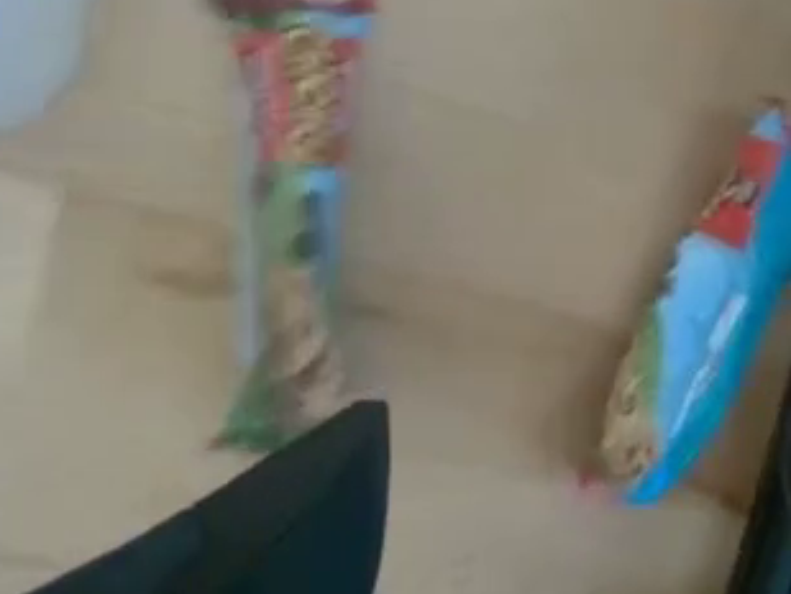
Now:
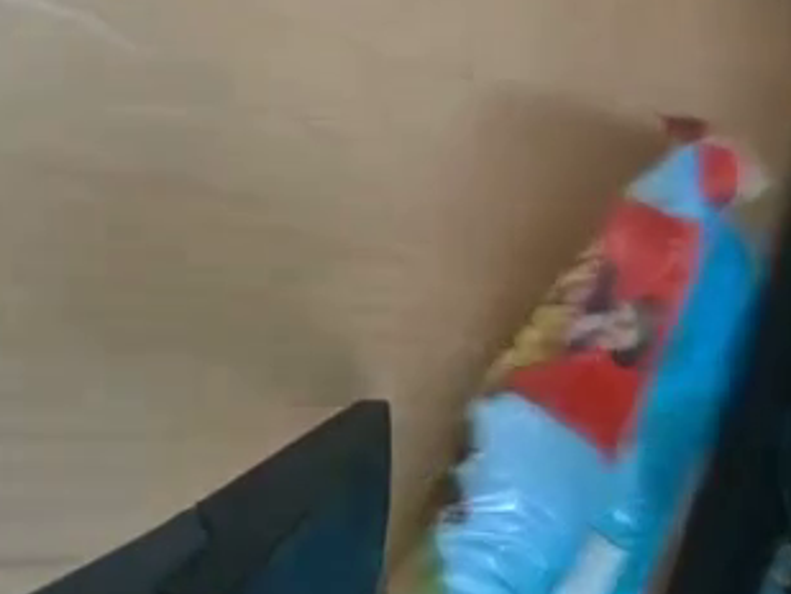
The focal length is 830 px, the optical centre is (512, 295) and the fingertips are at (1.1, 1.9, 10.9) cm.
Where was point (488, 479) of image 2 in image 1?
[682, 274]
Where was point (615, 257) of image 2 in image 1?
[742, 162]
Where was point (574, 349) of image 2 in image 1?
[723, 204]
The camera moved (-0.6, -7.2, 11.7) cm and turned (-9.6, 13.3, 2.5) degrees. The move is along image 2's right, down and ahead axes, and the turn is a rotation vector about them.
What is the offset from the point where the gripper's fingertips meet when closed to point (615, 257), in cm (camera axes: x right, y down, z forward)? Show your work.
In image 1: (742, 162)
Lens distortion: small
With the camera's turn undone = (742, 162) rotated by (9.6, -13.3, -2.5) degrees = (540, 15)
Disparity in y = 15 − 257 = -242 px
Pixels from centre = 15 − 295 = -280 px
Depth = (focal length × move down − pixels from centre × move ahead) / disparity = (830 × (-7.2) − (-280) × 11.7) / (-242) = (-5976 − (-3276)) / (-242) = -2700 / (-242) = 11.2 cm
Right of the camera = (x − centre x) × depth / focal length = (615 − 512) × 11.2 / 830 = 1.4 cm
Down from the camera = (y − centre y) × depth / focal length = (257 − 295) × 11.2 / 830 = -0.5 cm
Offset = (right, down, depth) − fingertips = (1.4, -0.5, 11.2) − (1.1, 1.9, 10.9) = (0.3, -2.4, 0.3) cm
Would closing now pinch that exact spot? no
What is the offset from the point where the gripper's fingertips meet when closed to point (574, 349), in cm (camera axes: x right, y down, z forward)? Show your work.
In image 1: (723, 204)
Lens distortion: small
With the camera's turn undone = (723, 204) rotated by (9.6, -13.3, -2.5) degrees = (522, 59)
Disparity in y = 59 − 349 = -290 px
Pixels from centre = 59 − 295 = -236 px
Depth = (focal length × move down − pixels from centre × move ahead) / disparity = (830 × (-7.2) − (-236) × 11.7) / (-290) = (-5976 − (-2761.2)) / (-290) = -3214.8 / (-290) = 11.1 cm
Right of the camera = (x − centre x) × depth / focal length = (574 − 512) × 11.1 / 830 = 0.8 cm
Down from the camera = (y − centre y) × depth / focal length = (349 − 295) × 11.1 / 830 = 0.7 cm
Offset = (right, down, depth) − fingertips = (0.8, 0.7, 11.1) − (1.1, 1.9, 10.9) = (-0.3, -1.2, 0.2) cm
Would closing now pinch that exact spot? maybe
